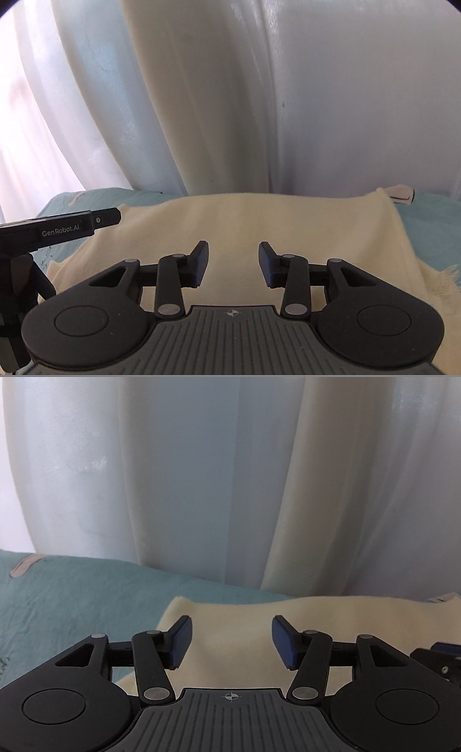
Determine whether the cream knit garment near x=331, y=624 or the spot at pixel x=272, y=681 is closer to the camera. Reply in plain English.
Looking at the cream knit garment near x=331, y=624 and the spot at pixel x=272, y=681, the camera sits closer to the spot at pixel x=272, y=681.
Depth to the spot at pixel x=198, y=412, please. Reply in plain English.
From the viewpoint of this photo, the spot at pixel x=198, y=412 is 22.4 cm away.
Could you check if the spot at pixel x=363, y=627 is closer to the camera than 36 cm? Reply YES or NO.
YES
